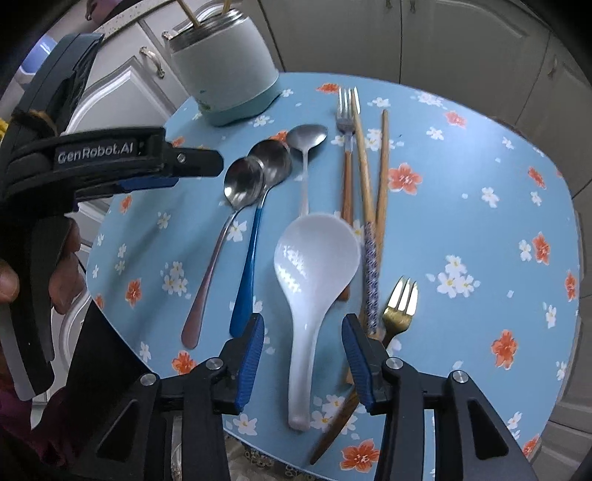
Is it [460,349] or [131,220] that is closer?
[460,349]

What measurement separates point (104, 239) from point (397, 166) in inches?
13.97

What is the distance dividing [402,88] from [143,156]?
0.28m

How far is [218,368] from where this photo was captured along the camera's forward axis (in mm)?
72

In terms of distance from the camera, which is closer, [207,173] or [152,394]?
[152,394]

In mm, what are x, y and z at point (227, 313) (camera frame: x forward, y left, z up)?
(159, 52, -37)

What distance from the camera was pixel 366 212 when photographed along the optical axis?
5.65 inches

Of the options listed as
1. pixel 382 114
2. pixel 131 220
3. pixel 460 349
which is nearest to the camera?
pixel 460 349

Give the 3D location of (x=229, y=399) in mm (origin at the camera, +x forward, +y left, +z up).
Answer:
(63, 22, -45)

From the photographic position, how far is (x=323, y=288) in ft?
0.45

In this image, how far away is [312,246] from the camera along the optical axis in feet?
0.47

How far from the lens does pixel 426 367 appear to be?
121 millimetres

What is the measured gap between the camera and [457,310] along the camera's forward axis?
0.13 metres

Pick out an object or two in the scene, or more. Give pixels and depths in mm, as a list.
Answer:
- copper-handled spoon [242, 181]: 171 mm
- blue-handled spoon [272, 158]: 170 mm
- patterned chopstick [370, 266]: 133 mm
- blue flowered table [463, 184]: 147 mm
- small gold fork [400, 300]: 129 mm
- steel fork [346, 110]: 182 mm

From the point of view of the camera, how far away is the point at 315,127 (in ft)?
0.61

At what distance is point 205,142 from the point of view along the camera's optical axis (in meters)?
0.22

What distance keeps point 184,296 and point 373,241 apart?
15.1 centimetres

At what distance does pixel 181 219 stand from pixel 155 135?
13.5 centimetres
